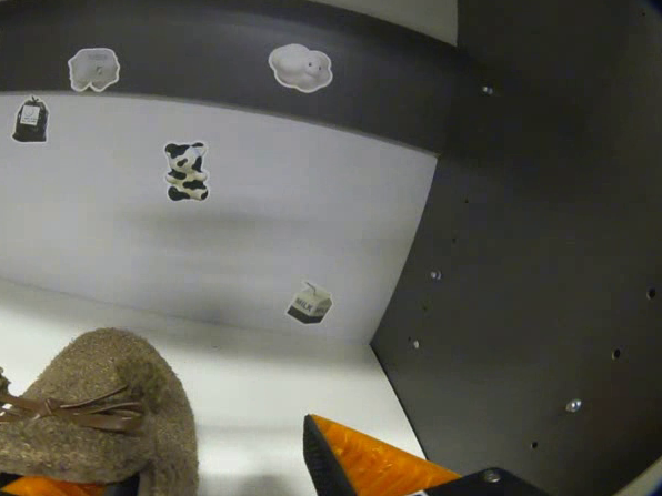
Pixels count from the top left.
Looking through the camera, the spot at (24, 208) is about 8.8 inches away.
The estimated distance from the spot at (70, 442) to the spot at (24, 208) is 10.9 inches.
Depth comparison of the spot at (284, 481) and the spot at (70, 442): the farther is the spot at (284, 481).
